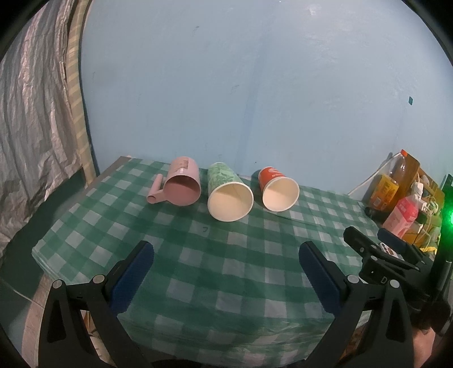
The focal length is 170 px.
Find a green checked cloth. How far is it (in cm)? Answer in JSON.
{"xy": [225, 294], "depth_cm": 21.7}
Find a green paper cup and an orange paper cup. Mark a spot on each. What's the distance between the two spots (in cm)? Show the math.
Green paper cup: pixel (230, 201), depth ≈ 35.8 cm
Orange paper cup: pixel (280, 189), depth ≈ 41.0 cm
Difference across the image ≈ 12.7 cm
Depth difference = 41.0 − 35.8 = 5.2 cm
Distance = √(difference across the image² + depth difference²) = √(12.7² + 5.2²) = 13.7 cm
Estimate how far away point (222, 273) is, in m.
0.245
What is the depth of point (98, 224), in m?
0.258
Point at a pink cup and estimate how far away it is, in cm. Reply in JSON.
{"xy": [181, 189], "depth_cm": 35.9}
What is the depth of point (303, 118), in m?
0.402
